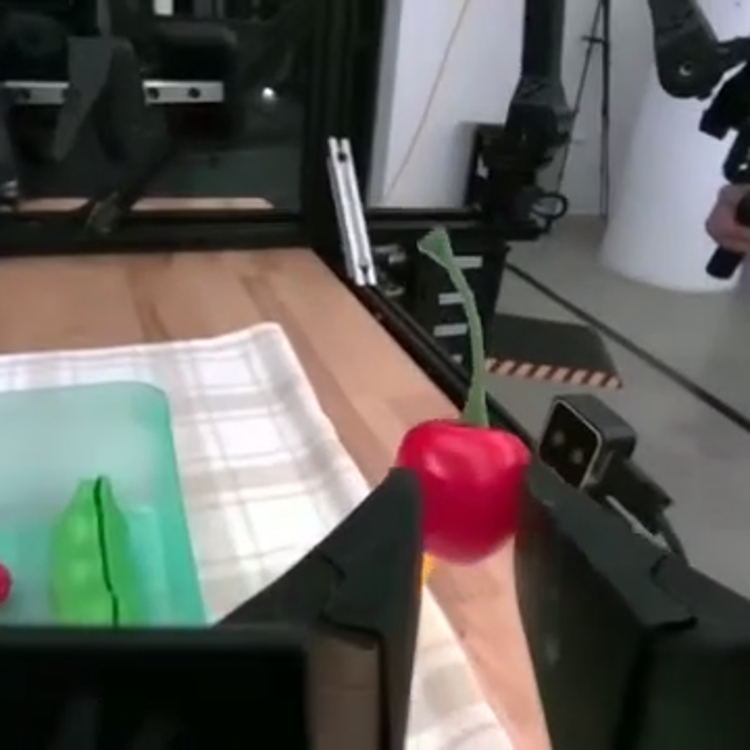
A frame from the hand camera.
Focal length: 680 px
Q1. how far to the cherry at (463,490) from gripper tips in each direction
A1. Left by 0.1 centimeters / up by 0.2 centimeters / back by 0.1 centimeters

